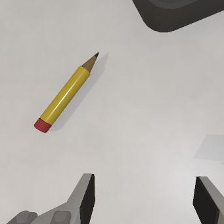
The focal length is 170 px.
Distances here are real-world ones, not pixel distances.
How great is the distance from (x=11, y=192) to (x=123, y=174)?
10.9 cm

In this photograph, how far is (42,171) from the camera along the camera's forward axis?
17.5cm

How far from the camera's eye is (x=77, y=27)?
0.205 m

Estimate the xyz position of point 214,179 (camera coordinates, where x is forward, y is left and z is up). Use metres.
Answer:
(0.151, -0.097, -0.064)

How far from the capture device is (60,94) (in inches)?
6.87

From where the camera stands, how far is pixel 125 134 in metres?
0.171

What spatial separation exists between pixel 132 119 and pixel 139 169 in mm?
49

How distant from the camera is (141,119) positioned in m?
0.172

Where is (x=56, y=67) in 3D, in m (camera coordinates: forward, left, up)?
(0.198, 0.061, 0.050)

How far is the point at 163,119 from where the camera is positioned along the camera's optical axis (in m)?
0.169

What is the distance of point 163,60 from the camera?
0.182 metres

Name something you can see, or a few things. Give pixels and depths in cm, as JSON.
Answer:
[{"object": "marker", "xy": [65, 96], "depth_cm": 17.4}]

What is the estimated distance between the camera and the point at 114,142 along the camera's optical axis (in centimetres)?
17.1

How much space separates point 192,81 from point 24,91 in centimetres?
18.2
